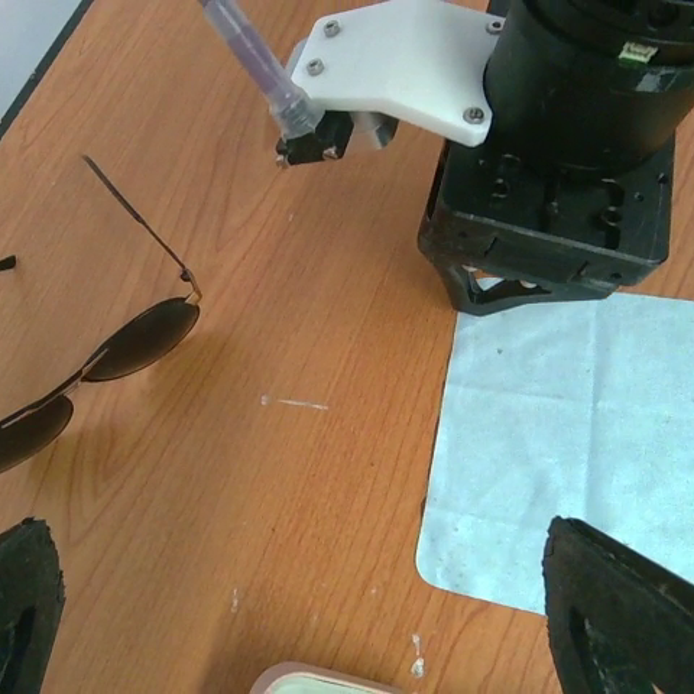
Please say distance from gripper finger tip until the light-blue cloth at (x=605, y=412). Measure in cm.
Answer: 19.3
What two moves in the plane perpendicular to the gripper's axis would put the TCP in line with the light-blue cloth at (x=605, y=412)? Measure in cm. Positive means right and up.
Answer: [13.0, -5.2]
